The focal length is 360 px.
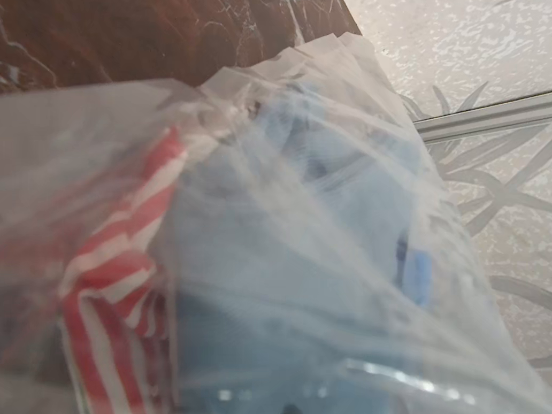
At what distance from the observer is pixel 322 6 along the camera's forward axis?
32.7 centimetres

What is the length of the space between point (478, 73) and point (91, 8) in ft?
1.914

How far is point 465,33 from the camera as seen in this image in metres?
0.495

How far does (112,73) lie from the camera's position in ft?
0.428

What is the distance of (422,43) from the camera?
508mm

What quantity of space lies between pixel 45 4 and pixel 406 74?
1.789 feet

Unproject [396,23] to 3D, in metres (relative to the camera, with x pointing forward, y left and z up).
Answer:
(0.472, -0.143, 0.210)

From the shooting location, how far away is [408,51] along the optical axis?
0.523m

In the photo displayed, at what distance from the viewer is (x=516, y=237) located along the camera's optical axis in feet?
2.034

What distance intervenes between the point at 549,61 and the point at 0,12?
651 mm

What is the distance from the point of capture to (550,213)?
0.607 meters

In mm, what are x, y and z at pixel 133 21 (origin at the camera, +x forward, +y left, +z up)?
(142, 58, 70)

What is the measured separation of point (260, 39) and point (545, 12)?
1.357ft

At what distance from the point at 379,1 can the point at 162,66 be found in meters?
0.365

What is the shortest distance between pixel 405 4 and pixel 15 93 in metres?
0.449

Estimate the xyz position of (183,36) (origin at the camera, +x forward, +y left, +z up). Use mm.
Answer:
(167, 44, 75)

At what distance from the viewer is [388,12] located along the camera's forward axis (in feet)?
1.484

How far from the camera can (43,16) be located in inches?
4.29
